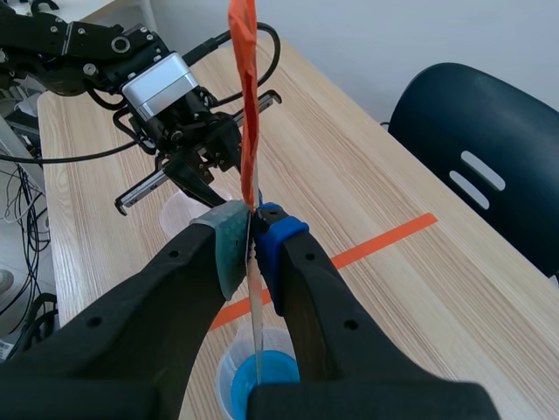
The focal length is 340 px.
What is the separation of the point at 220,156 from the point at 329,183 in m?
0.309

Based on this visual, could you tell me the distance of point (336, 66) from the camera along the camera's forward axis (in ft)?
3.389

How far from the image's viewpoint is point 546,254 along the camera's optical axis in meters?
0.581

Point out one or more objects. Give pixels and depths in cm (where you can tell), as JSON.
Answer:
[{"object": "blue beaker", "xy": [278, 367]}, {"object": "plate", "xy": [179, 211], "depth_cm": 45.1}]

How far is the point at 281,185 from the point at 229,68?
0.385m

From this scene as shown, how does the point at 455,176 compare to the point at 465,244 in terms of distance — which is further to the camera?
the point at 455,176

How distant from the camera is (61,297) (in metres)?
0.452

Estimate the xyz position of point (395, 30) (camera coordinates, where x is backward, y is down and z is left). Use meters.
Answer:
(-0.889, -0.467, -0.289)

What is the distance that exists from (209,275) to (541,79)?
101.7cm

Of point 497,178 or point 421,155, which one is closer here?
point 497,178

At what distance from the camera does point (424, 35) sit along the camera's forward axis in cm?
86.6

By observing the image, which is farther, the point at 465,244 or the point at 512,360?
the point at 465,244

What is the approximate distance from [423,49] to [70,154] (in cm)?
86.8

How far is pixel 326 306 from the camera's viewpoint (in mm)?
70

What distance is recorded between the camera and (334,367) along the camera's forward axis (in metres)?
0.058

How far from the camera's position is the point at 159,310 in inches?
2.91

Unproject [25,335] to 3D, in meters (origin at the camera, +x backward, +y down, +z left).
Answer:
(-0.572, 0.216, 0.440)

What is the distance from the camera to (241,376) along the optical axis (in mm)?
359
